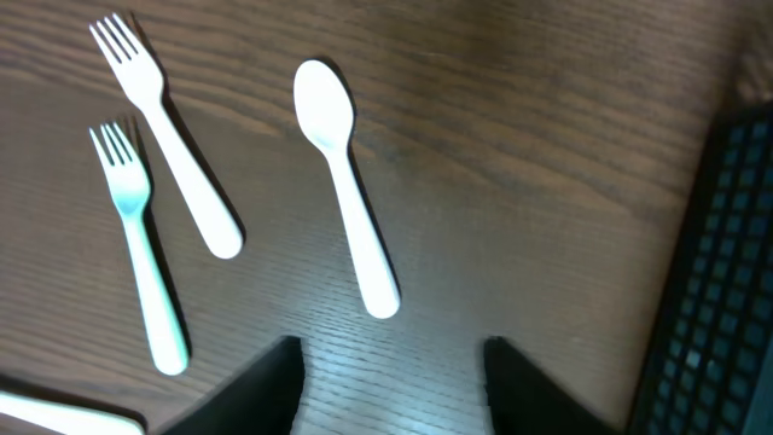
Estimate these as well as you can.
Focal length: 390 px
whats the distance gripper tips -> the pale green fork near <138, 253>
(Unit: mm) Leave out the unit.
217
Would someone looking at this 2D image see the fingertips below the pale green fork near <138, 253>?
yes
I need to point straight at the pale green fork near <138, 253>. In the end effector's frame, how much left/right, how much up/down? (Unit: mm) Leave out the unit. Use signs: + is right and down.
-157, 55
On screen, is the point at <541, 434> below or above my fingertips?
below
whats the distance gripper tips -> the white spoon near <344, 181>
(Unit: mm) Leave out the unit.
157
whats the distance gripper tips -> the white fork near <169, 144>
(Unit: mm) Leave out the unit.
214
